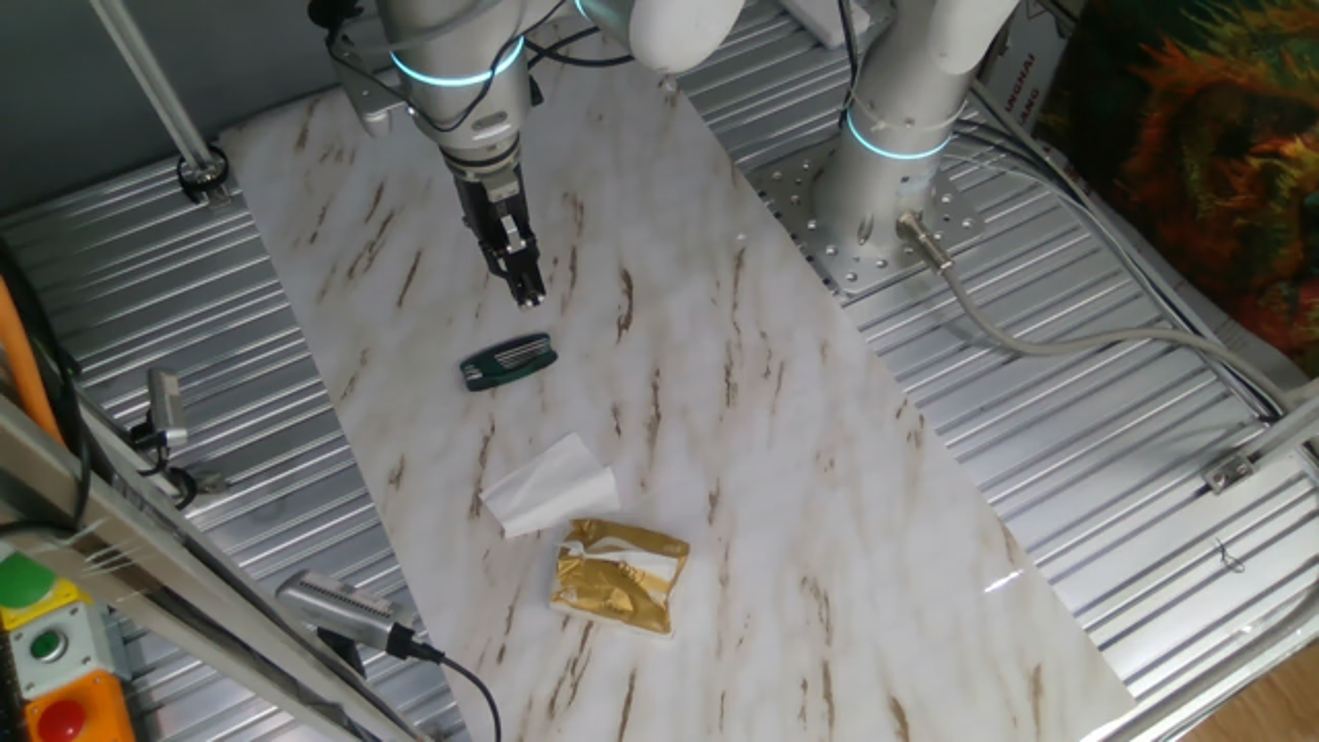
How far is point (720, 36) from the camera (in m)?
0.675
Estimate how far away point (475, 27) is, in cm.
65.8
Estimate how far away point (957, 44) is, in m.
0.940
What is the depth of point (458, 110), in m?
0.720
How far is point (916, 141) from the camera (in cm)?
107.1
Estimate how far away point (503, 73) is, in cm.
71.0
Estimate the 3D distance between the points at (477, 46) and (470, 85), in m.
0.040
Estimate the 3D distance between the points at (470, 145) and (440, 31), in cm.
11.5
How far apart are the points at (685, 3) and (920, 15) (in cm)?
39.5
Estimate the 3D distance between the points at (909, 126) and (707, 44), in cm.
45.2
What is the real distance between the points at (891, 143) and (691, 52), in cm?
48.0
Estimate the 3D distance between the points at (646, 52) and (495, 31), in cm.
11.2
